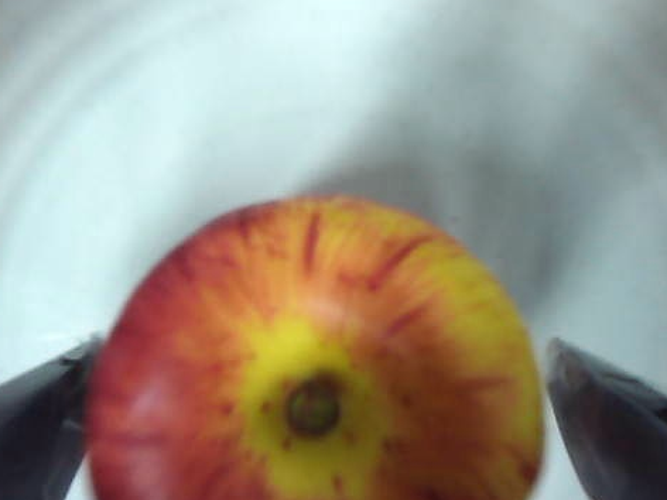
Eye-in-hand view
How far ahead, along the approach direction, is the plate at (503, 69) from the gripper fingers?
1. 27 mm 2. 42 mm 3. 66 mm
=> 1
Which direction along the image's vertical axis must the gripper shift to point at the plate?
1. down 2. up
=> 2
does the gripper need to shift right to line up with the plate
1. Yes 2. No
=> 1
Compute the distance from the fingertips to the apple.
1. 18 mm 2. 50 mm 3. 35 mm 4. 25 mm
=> 2
